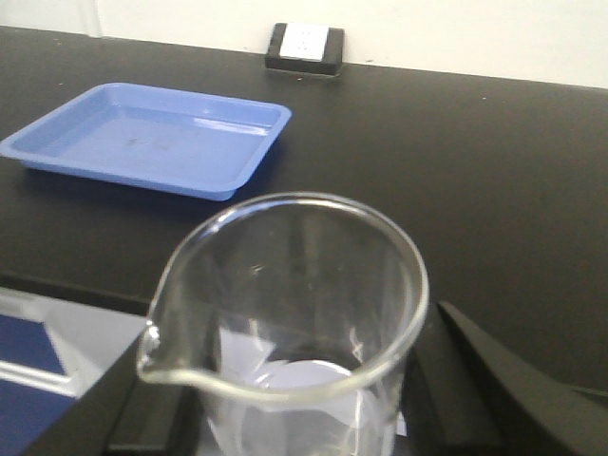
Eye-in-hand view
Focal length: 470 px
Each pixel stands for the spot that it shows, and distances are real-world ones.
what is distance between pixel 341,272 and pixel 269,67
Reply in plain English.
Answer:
Just about 900 millimetres.
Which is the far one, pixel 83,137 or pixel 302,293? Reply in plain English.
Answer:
Pixel 83,137, I'd say.
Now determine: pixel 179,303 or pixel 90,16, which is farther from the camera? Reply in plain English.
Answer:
Pixel 90,16.
